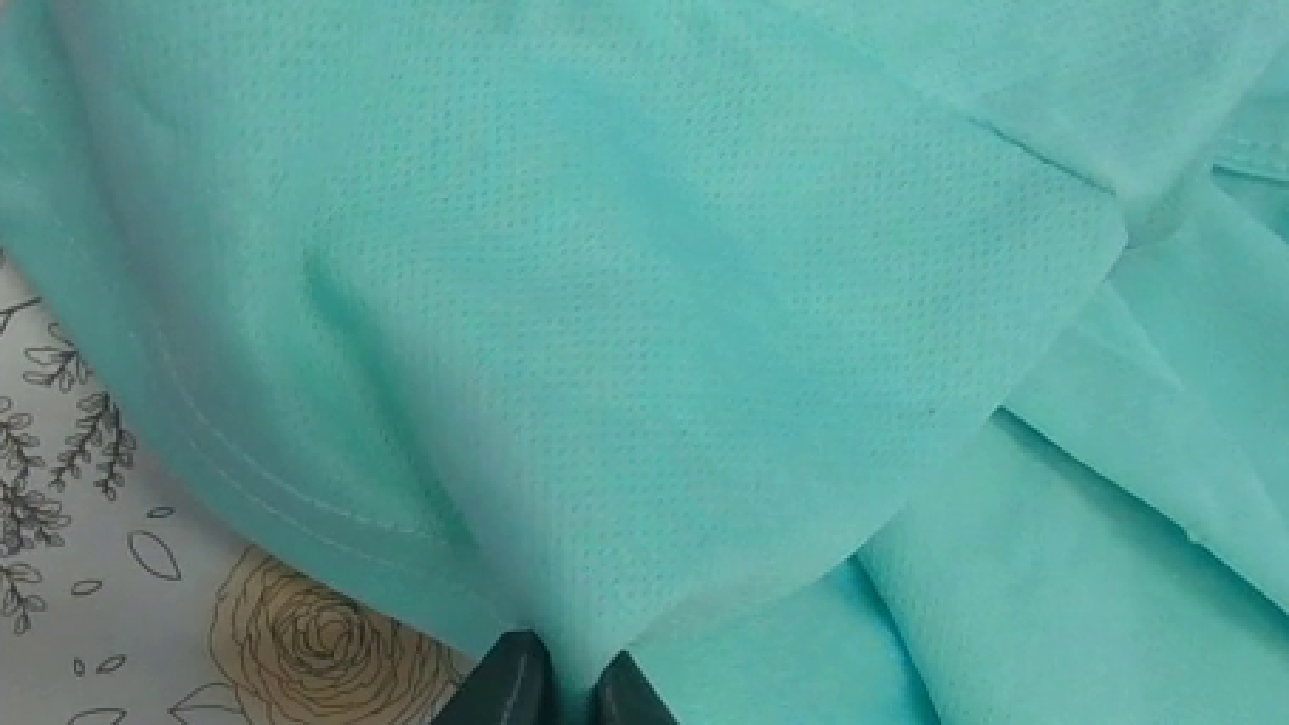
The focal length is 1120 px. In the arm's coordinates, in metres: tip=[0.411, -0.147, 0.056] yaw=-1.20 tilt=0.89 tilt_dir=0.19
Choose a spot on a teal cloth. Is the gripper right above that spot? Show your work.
Teal cloth: at (624, 380)
Going straight down, the gripper lands at: (562, 665)
Gap right in the picture ≈ 0.008 m
Gap up in the picture ≈ 0.039 m
Picture right, in the arm's axes = (cos(yaw), sin(yaw)) = (cos(-1.20), sin(-1.20)) = (0.362, -0.932)
Picture up, in the arm's axes = (-sin(yaw), cos(yaw)) = (0.932, 0.362)
Move = gap right * picture right + gap up * picture up = 0.008 * (0.362, -0.932) + 0.039 * (0.932, 0.362) = (0.039, 0.007) m
New position = tip + move = (0.411, -0.147) + (0.039, 0.007) = (0.450, -0.140) m
Distance to move = sqrt(0.039^2 + 0.007^2) = 0.040 m
Lined up (within 0.02 m)? 0.040 >= 0.02, so no
